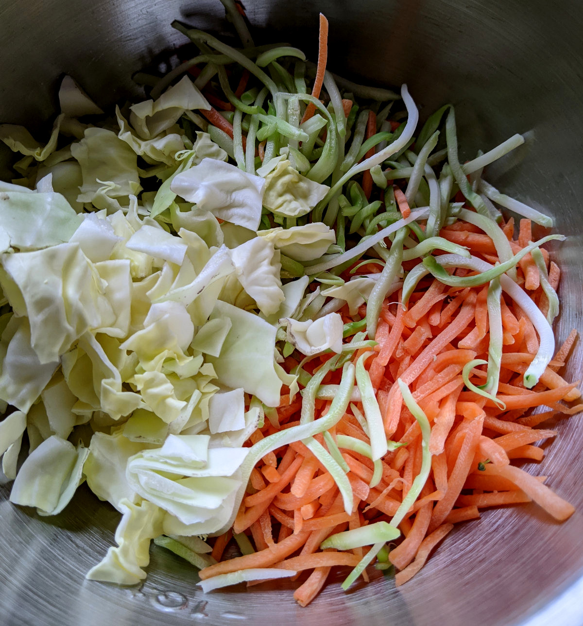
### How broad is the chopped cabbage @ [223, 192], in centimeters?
approximately 1.9 cm

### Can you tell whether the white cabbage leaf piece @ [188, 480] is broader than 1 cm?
yes

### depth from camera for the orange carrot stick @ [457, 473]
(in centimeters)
approximately 22.1 cm

